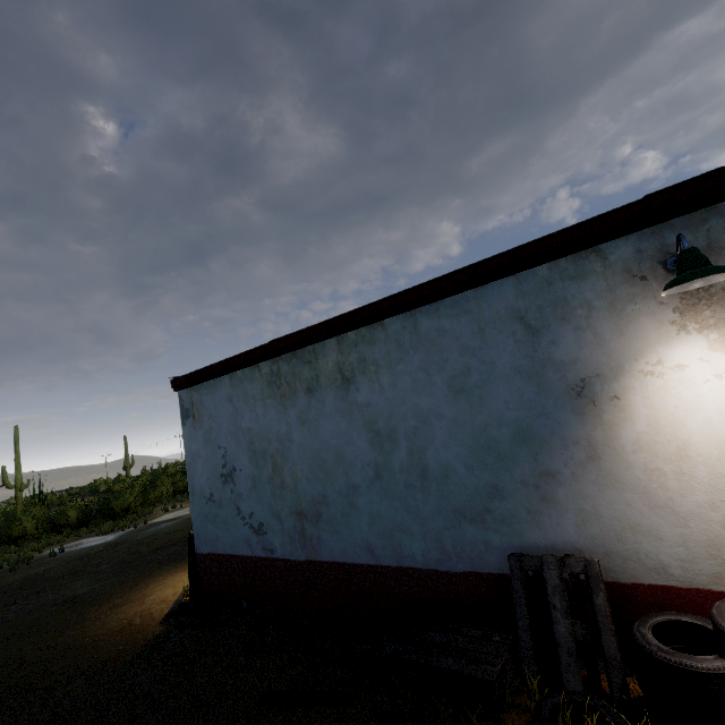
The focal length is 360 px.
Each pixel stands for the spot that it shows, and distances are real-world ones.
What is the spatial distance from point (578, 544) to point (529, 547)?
469 millimetres

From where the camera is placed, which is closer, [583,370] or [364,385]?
[583,370]

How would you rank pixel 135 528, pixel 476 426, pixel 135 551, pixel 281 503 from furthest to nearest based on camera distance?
pixel 135 528 → pixel 135 551 → pixel 281 503 → pixel 476 426

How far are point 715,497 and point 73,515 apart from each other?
2963 centimetres

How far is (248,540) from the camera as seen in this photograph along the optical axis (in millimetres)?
6215

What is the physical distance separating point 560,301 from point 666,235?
1.00 m

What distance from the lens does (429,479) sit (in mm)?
4453

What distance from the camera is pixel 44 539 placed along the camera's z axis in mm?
19234

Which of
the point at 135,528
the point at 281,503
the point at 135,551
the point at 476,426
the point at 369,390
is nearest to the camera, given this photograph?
the point at 476,426

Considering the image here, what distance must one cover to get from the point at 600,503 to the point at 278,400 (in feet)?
14.6

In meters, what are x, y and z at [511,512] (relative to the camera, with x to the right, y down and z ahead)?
(1.62, 1.63, 3.94)

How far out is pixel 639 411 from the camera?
11.0 ft

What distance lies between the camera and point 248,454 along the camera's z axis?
6270 millimetres

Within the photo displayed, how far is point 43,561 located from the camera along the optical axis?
1536 cm

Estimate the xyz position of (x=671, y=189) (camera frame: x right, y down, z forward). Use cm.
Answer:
(272, -152, 320)

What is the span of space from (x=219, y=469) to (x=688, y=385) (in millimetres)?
6770

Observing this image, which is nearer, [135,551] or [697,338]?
[697,338]

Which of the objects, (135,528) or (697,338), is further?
(135,528)

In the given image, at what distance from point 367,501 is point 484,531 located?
1555mm

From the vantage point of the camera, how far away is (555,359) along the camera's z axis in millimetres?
3742

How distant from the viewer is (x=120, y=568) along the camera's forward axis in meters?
10.9

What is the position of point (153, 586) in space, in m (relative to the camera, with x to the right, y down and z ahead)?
(-4.76, 5.09, 8.25)

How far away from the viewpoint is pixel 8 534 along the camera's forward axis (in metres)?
20.3
